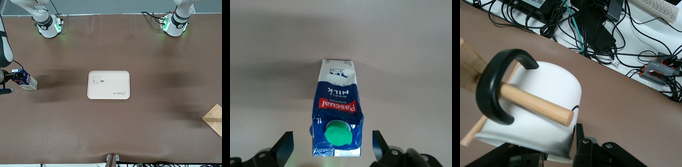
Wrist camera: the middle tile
Q: Based on the wrist camera image, which vertical direction must the end effector shift to point directly at the carton at (336,111)?
Answer:
Up.
After going 2 in forward, am I still short of the carton at (336,111)?
Answer:
No.
